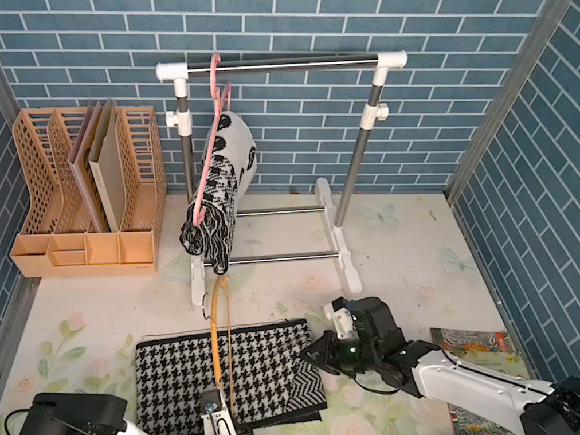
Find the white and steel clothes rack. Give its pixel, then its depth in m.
(181, 123), 0.798 m
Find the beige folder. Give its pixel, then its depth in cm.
(108, 172), 89.2 cm
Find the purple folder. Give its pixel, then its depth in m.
(89, 118), 0.959 m
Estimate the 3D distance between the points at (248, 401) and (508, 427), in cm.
46.1
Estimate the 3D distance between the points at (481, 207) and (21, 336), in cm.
120.5
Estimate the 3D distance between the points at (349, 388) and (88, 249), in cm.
67.6
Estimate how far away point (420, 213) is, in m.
1.206
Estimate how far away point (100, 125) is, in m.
0.946
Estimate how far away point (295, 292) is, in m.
1.027
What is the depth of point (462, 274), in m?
1.066
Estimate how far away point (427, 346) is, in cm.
66.1
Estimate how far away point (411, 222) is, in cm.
118.7
